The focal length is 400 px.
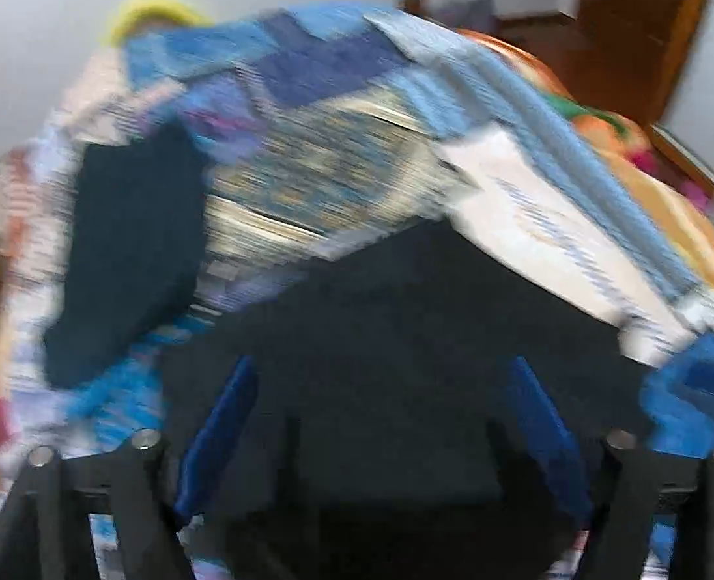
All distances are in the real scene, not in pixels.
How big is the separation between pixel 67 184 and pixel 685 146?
1699 millimetres

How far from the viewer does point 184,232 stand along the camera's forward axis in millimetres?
341

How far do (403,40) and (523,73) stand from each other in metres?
0.169

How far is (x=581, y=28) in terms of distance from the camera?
5.261 ft

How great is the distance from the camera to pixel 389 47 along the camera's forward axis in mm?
469

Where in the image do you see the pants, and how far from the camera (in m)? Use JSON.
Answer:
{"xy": [394, 354], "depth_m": 0.215}

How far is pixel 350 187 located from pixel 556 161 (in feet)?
0.737

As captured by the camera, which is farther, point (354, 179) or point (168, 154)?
point (168, 154)

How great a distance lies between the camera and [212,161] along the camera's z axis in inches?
16.30

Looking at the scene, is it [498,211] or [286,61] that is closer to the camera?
[498,211]

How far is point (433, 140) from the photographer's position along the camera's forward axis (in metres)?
0.387

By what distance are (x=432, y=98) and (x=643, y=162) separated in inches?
11.27

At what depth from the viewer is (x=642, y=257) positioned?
0.969ft

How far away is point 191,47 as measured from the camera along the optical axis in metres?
0.542

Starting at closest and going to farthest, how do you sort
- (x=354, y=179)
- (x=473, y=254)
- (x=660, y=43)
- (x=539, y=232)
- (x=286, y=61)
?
(x=473, y=254) → (x=539, y=232) → (x=354, y=179) → (x=286, y=61) → (x=660, y=43)

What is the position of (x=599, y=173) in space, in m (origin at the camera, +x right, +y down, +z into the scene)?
(0.260, -0.121, 0.360)

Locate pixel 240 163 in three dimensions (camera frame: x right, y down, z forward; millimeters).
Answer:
(-116, -123, 369)

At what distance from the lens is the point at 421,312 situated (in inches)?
9.08
